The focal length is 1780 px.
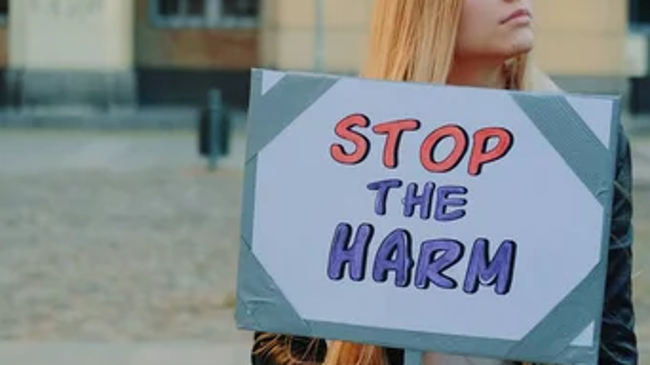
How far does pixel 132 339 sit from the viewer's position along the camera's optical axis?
9.69 m

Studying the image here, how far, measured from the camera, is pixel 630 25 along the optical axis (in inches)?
1135

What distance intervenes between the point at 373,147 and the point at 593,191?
1.29 ft

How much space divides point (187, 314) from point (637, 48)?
17102 mm

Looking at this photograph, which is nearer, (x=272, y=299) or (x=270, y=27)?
(x=272, y=299)

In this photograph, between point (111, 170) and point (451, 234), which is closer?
point (451, 234)

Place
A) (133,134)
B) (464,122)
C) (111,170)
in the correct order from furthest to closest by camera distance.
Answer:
(133,134)
(111,170)
(464,122)

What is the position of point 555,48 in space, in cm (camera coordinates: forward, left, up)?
(2670, -349, 202)

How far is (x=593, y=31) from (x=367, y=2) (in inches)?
136

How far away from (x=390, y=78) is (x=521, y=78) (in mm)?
260

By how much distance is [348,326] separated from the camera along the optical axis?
3117 millimetres

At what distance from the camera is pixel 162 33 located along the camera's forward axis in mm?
29113

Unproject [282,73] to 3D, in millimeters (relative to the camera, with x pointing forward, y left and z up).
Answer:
(3134, 75, 192)

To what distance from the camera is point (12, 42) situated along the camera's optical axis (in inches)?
1081

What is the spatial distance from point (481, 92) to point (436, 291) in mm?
356

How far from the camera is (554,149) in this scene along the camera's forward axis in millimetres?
3053

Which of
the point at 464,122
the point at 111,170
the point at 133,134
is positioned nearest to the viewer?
the point at 464,122

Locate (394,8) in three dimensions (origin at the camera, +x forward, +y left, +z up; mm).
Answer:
(3157, -123, 310)

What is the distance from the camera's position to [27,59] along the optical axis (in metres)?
27.2

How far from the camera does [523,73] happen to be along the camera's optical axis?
10.7ft

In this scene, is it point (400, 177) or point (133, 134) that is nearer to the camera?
point (400, 177)

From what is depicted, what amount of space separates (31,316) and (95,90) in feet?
55.8

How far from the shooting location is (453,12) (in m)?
3.10
